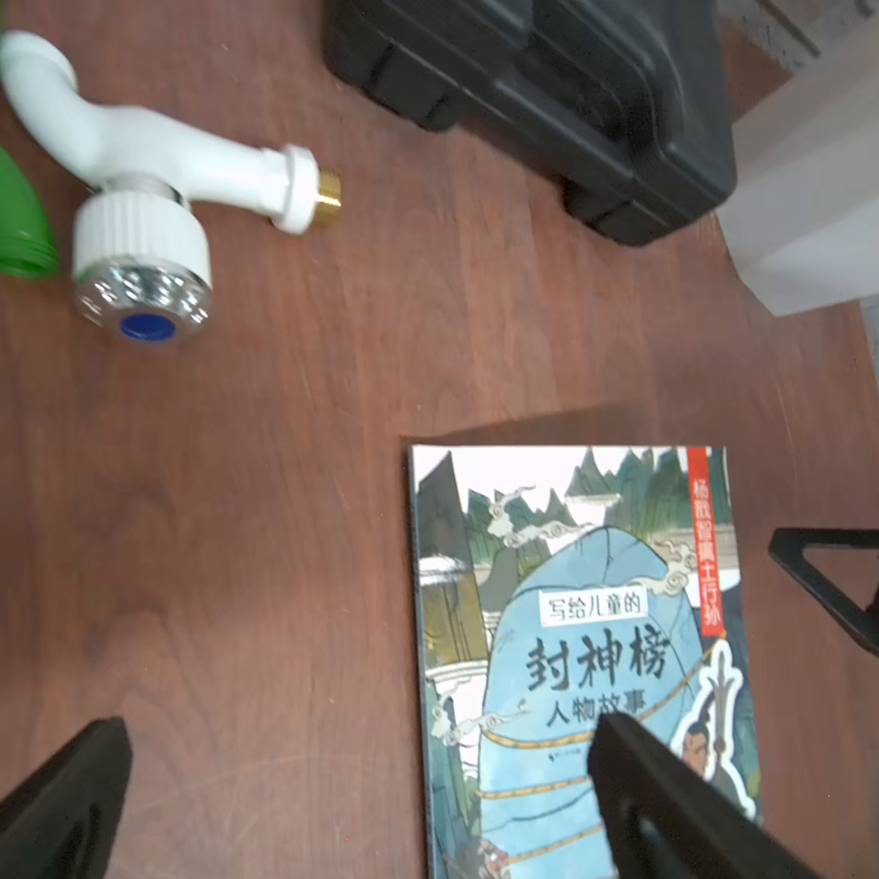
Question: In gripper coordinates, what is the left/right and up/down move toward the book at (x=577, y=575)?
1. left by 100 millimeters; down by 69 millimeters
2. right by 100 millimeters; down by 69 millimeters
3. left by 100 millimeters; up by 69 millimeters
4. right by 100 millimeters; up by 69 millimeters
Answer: 2. right by 100 millimeters; down by 69 millimeters

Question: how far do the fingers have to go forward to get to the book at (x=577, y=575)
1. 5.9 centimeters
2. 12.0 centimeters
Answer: 2. 12.0 centimeters

